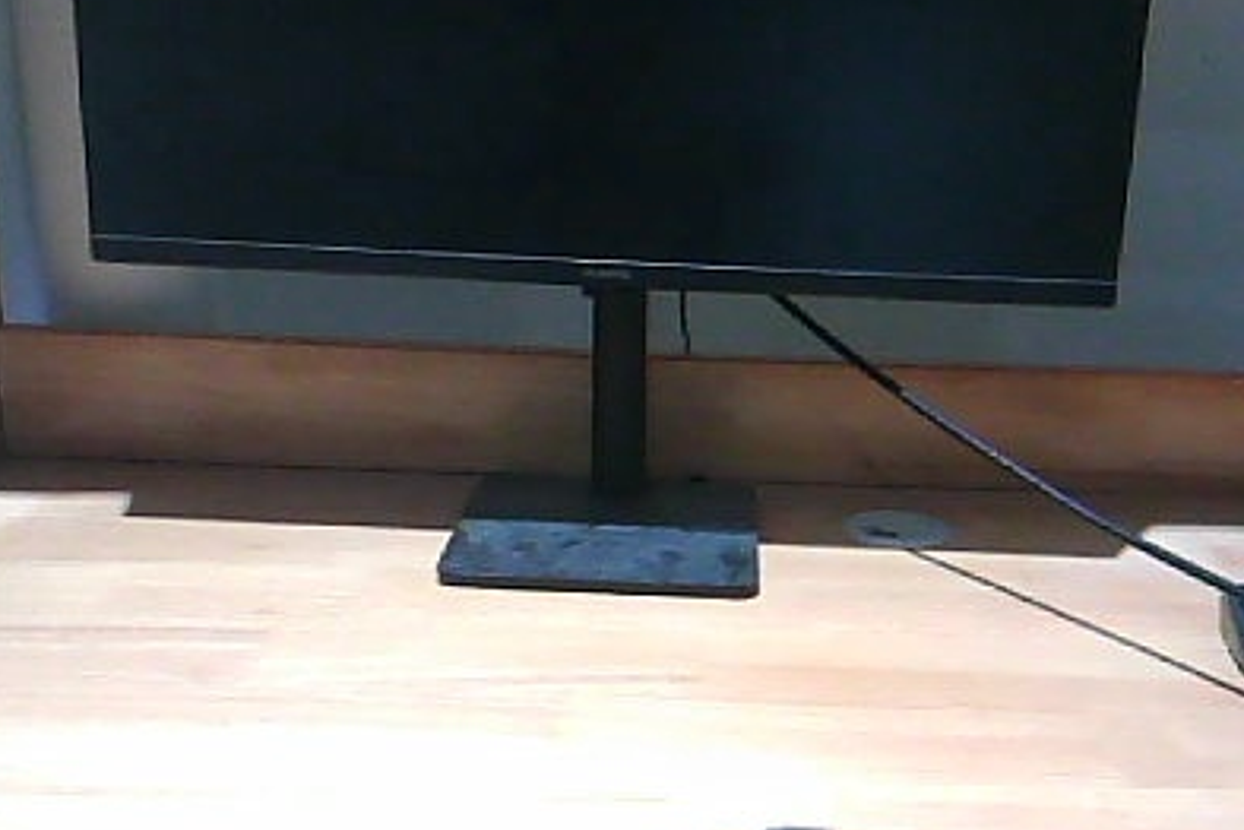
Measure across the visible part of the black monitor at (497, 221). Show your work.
Physical span ≈ 52.9 cm
Opposite edges: (90, 221), (1122, 221)
Span in the image = 1122 - 90 = 1032 px
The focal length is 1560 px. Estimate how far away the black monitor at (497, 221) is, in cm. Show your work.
Distance from the camera = focal length × physical span / span in the image = 1560 × 52.9 / 1032 = 80.0 cm
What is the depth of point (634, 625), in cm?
78.5
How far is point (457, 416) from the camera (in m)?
1.003
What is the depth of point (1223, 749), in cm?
68.9
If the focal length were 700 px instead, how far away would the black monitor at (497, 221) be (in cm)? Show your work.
Distance from the camera = focal length × physical span / span in the image = 700 × 52.9 / 1032 = 35.9 cm
